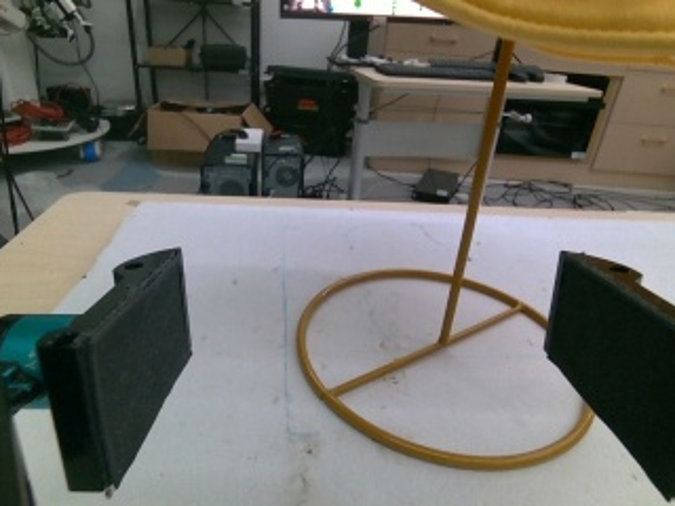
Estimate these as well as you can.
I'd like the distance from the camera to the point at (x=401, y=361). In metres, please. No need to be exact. It's 0.25 metres away.
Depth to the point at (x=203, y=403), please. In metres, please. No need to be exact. I'd say 0.21 metres.
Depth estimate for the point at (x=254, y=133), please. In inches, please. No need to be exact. 67 inches from the camera.
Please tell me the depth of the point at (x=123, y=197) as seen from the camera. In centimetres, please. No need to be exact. About 46 centimetres from the camera.
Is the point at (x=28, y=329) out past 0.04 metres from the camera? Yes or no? yes
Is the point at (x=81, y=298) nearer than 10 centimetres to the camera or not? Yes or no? no
